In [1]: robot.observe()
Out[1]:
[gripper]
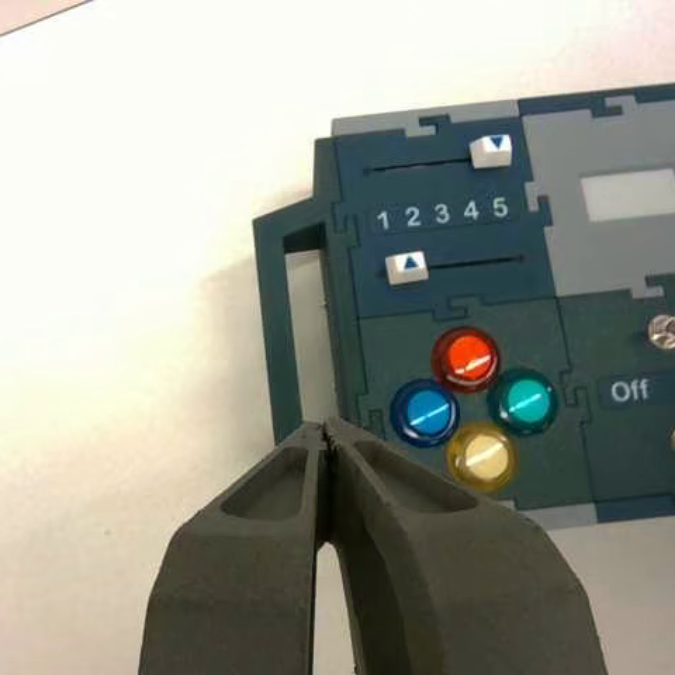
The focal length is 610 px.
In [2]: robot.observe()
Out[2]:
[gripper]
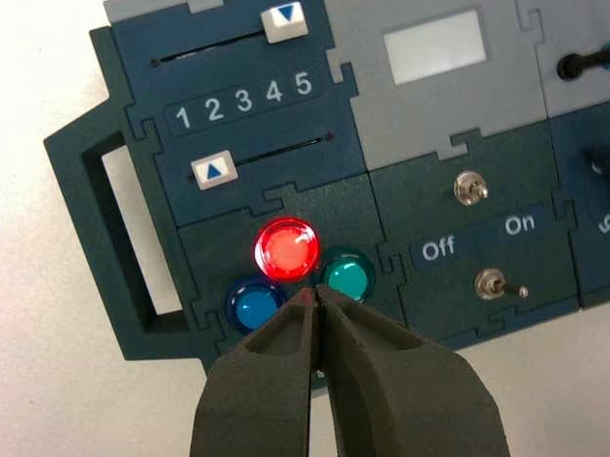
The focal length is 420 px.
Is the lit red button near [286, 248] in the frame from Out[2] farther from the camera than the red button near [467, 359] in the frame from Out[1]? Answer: No.
